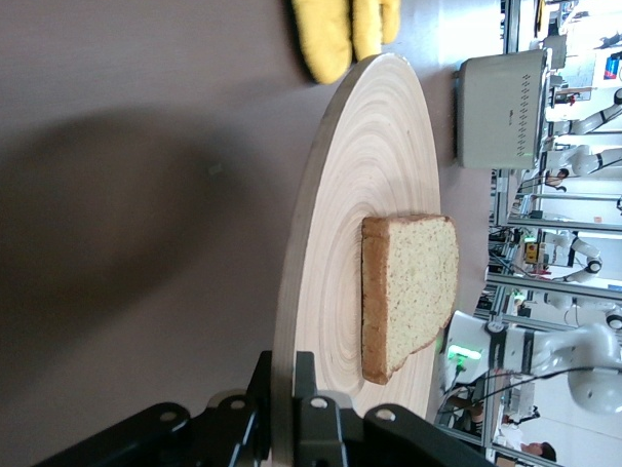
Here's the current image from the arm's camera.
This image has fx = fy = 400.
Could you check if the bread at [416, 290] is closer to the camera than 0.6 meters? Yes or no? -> Yes
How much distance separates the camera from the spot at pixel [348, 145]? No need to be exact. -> 0.22 meters
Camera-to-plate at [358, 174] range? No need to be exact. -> 0.24 meters
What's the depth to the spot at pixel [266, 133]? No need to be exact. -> 0.35 meters
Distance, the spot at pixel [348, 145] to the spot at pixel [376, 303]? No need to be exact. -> 0.11 meters
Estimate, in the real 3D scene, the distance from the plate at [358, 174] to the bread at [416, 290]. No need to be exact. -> 0.10 meters
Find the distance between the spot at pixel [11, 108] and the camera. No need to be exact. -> 0.18 meters
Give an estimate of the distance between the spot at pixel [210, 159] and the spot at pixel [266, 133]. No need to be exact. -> 0.07 meters
